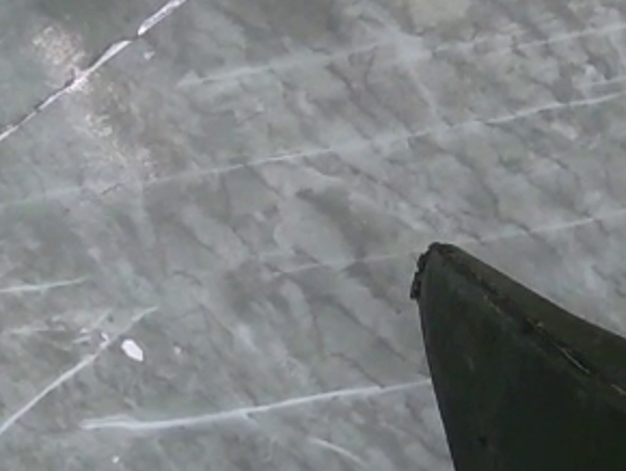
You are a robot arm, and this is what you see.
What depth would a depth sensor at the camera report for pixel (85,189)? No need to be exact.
Looks like 0.28 m.

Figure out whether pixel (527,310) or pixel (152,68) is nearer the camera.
Pixel (527,310), by the look of it.

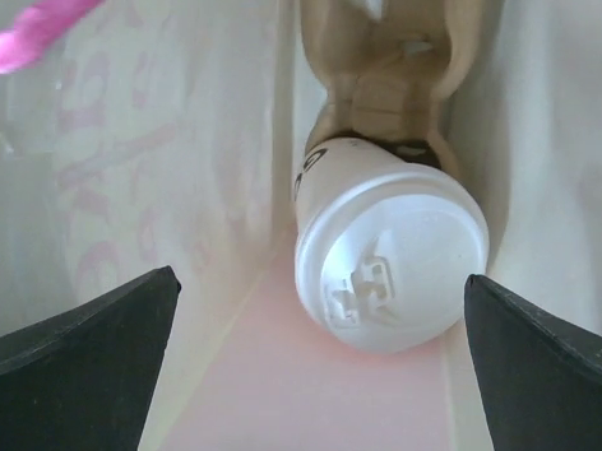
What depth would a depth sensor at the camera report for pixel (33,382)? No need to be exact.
Looks like 0.08 m.

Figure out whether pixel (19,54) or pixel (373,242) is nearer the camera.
Pixel (19,54), by the look of it.

